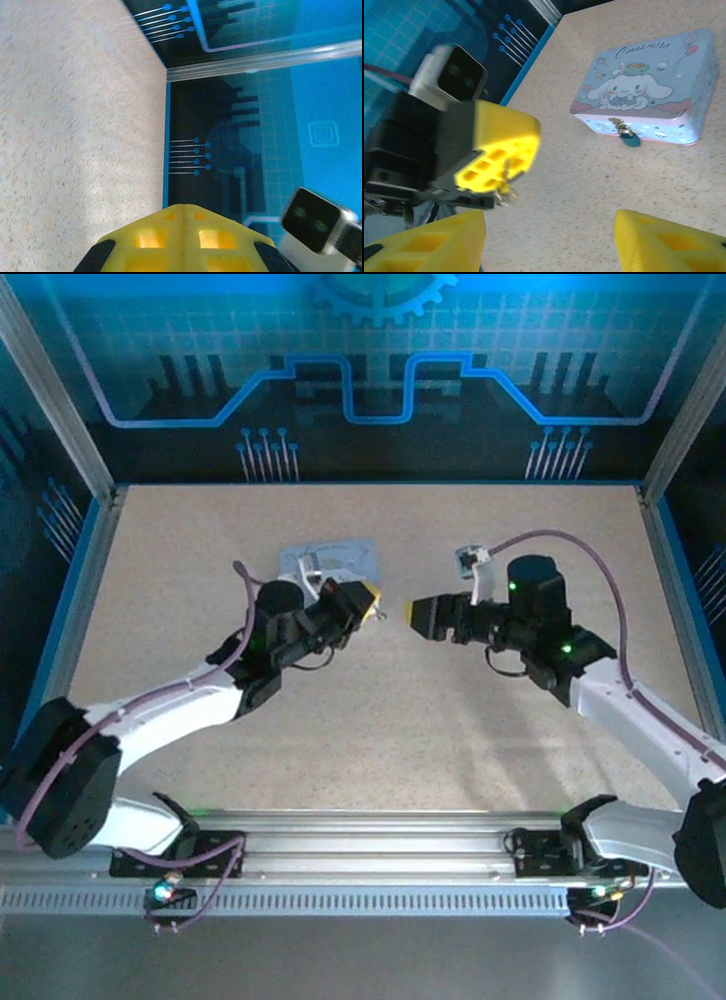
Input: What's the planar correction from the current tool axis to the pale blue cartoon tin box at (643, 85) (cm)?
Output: right: 12.6, up: 0.7
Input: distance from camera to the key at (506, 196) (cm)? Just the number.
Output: 14.4
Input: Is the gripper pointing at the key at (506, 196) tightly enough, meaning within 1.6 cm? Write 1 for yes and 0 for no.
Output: 0
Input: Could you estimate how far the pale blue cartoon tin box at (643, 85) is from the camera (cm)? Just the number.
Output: 28.9
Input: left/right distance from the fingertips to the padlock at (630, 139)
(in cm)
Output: right: 12.3
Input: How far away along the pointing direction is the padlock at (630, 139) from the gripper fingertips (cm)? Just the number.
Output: 22.6
